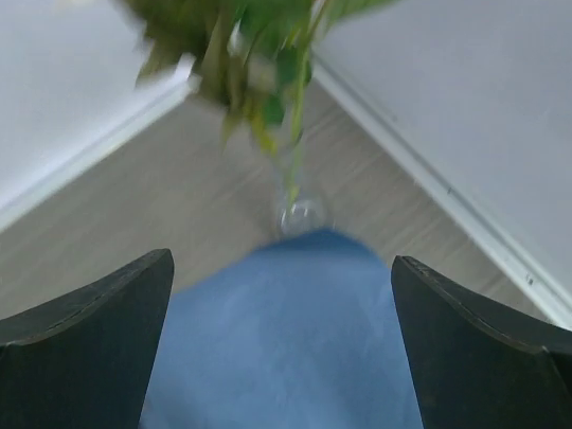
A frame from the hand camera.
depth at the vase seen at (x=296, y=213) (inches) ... 18
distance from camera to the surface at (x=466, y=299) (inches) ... 4
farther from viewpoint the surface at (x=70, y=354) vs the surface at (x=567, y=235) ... surface at (x=567, y=235)
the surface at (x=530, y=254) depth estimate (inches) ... 17
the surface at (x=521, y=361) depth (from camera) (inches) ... 3
